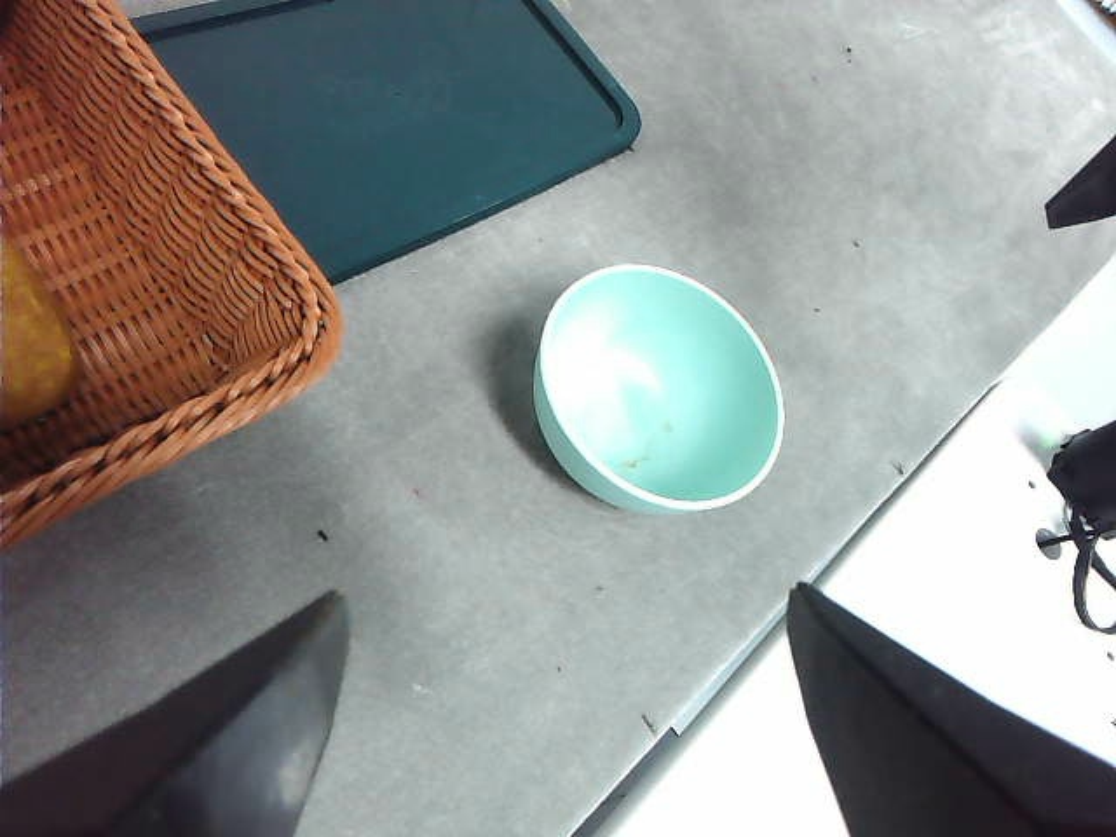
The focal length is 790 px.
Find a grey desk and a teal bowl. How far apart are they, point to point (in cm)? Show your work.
Grey desk: pixel (438, 578), depth ≈ 33.2 cm
Teal bowl: pixel (661, 389), depth ≈ 41.1 cm
Offset across the image ≈ 13.1 cm
Depth offset = 41.1 - 33.2 = 7.9 cm
Distance = sqrt(offset across the image^2 + depth offset^2) = sqrt(13.1^2 + 7.9^2) = 15.3 cm
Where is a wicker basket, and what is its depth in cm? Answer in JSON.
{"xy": [159, 297], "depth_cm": 32.8}
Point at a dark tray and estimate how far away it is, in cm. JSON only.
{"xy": [386, 122], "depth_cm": 41.6}
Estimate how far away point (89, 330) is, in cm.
31.1
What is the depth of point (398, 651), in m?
0.314
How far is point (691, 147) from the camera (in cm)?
50.5
